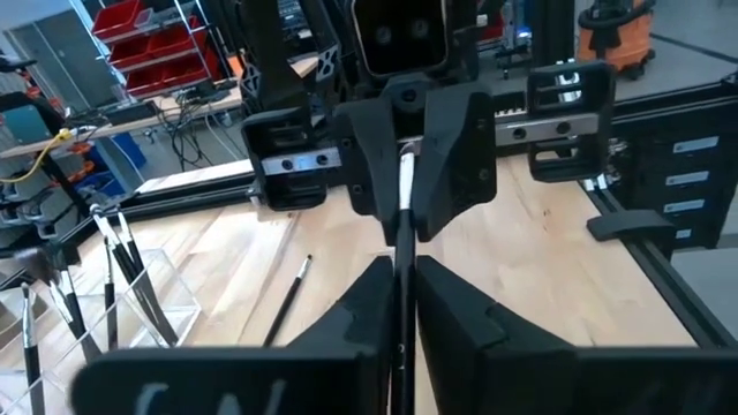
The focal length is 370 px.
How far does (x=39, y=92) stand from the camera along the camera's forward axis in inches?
85.73

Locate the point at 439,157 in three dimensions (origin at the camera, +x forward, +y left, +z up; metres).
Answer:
(0.139, -0.025, 0.020)

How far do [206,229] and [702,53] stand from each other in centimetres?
364.4

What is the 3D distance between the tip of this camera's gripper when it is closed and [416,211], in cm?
2.5

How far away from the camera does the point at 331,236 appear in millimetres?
429

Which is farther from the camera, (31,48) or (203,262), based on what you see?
(31,48)

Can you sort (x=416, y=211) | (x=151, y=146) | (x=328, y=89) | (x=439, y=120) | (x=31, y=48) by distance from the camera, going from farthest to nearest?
(x=31, y=48), (x=151, y=146), (x=328, y=89), (x=439, y=120), (x=416, y=211)

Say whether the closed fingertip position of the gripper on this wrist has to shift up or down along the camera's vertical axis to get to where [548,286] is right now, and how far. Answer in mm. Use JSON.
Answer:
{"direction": "down", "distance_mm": 40}

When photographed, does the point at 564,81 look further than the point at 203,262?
No

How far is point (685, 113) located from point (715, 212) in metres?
0.148

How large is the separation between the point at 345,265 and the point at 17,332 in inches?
15.07

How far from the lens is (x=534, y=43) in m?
0.420

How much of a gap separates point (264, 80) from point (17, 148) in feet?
8.304

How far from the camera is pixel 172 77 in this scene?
4.272 m

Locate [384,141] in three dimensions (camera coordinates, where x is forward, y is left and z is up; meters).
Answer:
(0.152, -0.005, 0.028)

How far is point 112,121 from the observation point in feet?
6.291

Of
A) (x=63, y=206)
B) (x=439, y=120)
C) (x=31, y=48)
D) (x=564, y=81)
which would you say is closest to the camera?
(x=439, y=120)

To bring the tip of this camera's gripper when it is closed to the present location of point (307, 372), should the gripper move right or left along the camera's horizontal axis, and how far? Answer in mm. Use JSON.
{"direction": "left", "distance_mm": 16}

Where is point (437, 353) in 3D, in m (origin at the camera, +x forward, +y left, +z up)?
(0.082, -0.014, -0.031)

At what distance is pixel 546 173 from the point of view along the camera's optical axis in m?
0.191

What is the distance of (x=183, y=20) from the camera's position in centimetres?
400.2

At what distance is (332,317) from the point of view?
0.069 metres

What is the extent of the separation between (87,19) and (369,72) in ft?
18.402

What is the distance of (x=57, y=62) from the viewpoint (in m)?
4.108

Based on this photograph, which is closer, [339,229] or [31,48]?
[339,229]

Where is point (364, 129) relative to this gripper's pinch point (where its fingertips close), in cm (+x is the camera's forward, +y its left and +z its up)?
(5.0, 1.3, 5.4)

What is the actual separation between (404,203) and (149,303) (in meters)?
0.299
